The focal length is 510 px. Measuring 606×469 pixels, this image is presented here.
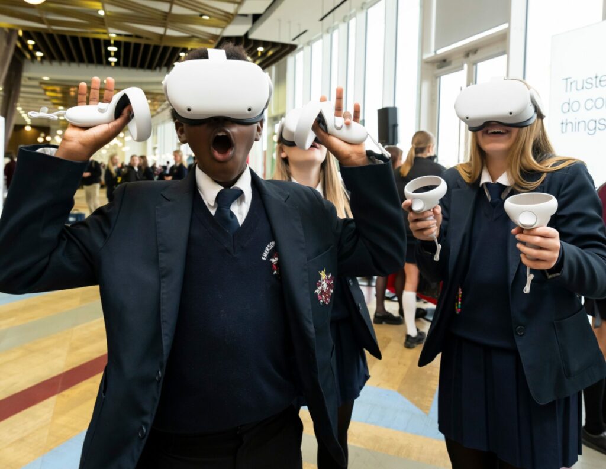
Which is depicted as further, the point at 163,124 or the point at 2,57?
the point at 163,124

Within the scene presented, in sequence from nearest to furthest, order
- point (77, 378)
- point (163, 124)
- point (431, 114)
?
point (77, 378) < point (431, 114) < point (163, 124)

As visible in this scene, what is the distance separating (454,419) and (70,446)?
1.86 meters

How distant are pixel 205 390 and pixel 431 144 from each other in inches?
127

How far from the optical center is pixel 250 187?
3.67 ft

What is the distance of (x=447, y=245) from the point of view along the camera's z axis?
1522mm

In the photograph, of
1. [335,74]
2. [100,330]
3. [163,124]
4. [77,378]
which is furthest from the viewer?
[163,124]

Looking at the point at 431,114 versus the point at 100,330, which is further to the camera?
the point at 431,114

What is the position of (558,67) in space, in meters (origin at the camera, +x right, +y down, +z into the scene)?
(1.64, -1.07, 3.24)

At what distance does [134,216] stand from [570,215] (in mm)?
1093

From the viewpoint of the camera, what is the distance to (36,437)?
97.0 inches

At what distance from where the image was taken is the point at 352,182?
1121mm

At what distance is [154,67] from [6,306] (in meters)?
13.5

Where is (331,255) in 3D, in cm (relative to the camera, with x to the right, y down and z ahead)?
(7, 5, 117)

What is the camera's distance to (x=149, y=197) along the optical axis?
3.45 feet

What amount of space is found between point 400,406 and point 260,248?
2120mm

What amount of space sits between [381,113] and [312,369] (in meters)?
5.69

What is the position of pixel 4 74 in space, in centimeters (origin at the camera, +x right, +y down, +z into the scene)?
(-615, -330, 1043)

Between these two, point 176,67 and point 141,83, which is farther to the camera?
point 141,83

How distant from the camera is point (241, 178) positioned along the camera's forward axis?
109 centimetres

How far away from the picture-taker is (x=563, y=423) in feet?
4.53

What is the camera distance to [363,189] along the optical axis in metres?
1.13

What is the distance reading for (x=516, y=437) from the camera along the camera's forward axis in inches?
53.9
